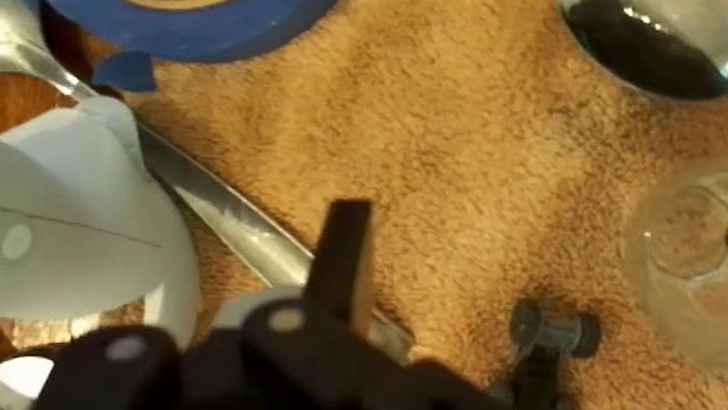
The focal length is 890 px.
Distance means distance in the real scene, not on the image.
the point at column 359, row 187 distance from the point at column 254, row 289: 5 centimetres.
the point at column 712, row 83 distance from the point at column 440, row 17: 8 centimetres.
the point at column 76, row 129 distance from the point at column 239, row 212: 6 centimetres.
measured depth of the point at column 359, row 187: 28 centimetres.
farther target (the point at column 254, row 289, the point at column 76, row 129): The point at column 254, row 289.
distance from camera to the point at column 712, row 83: 25 centimetres.
